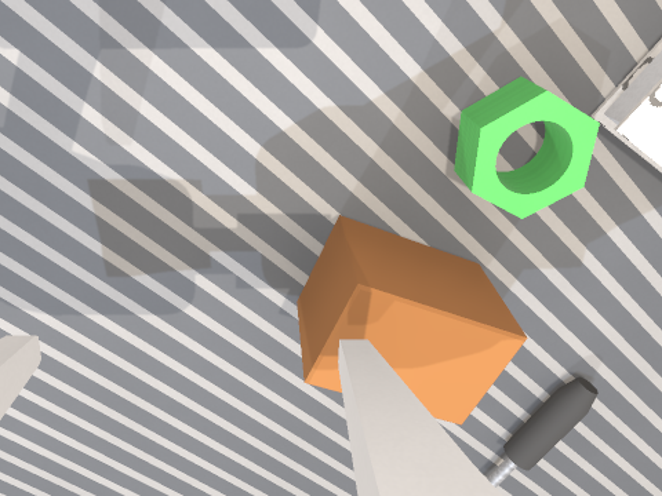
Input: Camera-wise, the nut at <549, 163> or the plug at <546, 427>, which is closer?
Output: The nut
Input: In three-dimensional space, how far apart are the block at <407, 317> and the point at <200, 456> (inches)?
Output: 4.0 inches
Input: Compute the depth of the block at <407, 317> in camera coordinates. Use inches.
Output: 4.6 inches
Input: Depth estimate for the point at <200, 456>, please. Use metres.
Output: 0.179 metres
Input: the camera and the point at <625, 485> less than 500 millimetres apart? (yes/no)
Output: Yes
